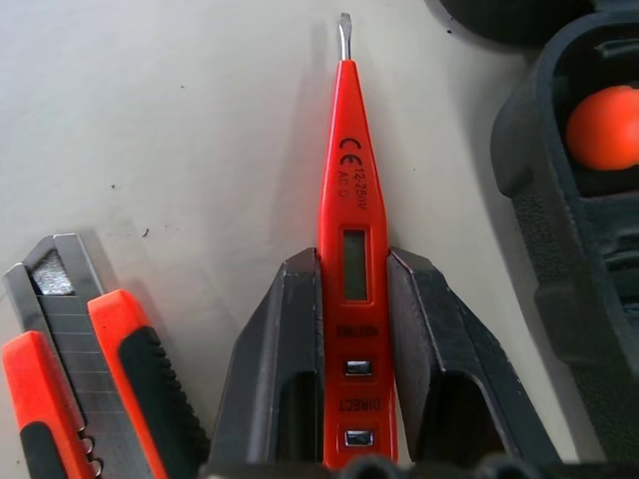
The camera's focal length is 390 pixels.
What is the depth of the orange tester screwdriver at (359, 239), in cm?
9.0
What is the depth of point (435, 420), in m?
0.07
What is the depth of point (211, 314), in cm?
9.7
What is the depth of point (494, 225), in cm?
10.6
